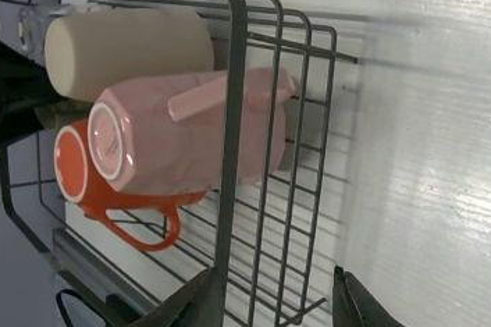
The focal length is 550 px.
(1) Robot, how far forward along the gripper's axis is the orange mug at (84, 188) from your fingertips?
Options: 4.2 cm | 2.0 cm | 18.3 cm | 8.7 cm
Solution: 18.3 cm
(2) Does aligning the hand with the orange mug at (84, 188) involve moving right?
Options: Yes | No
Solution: No
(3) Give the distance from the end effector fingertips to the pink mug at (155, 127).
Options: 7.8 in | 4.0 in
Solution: 7.8 in
